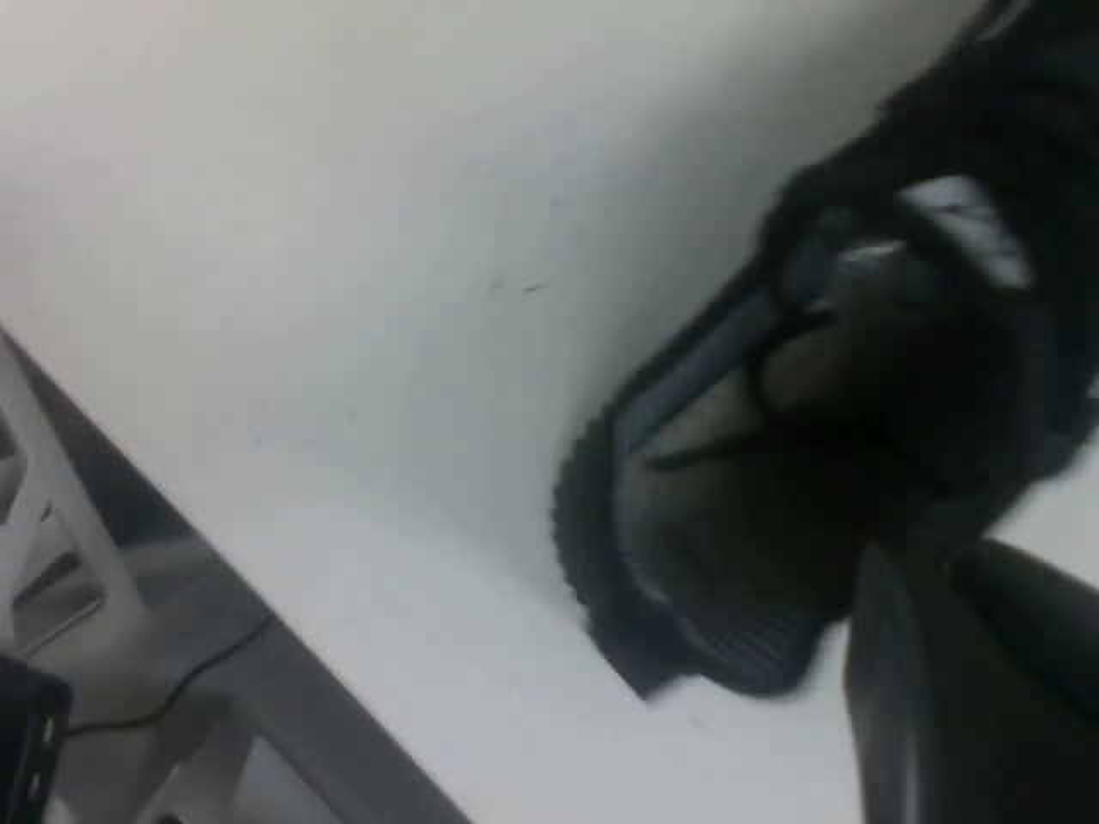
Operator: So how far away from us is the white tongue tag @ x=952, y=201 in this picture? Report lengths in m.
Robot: Somewhere near 0.257m.
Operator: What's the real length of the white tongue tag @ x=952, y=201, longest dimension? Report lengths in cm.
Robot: 3.4cm or so.
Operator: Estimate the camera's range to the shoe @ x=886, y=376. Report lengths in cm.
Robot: Depth: 27.1cm.
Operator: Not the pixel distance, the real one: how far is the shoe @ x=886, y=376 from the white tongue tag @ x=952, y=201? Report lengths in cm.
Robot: Roughly 4.6cm.
